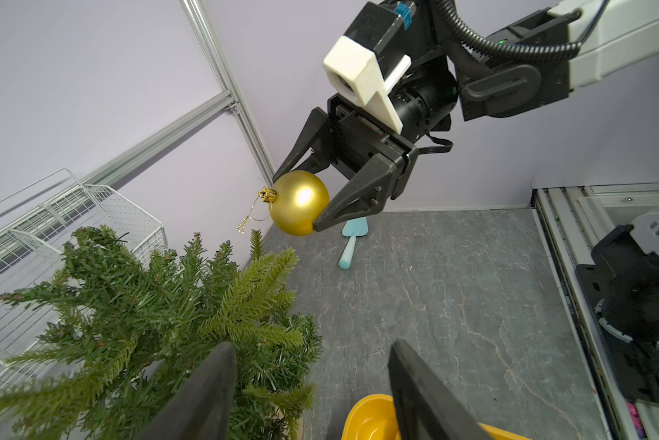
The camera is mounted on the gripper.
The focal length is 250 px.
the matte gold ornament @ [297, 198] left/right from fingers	8 millimeters left
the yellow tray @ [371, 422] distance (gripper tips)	352 millimeters
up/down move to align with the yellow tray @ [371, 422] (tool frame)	316 millimeters down
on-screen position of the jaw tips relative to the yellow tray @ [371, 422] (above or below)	above
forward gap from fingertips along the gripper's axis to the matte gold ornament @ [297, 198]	129 millimeters
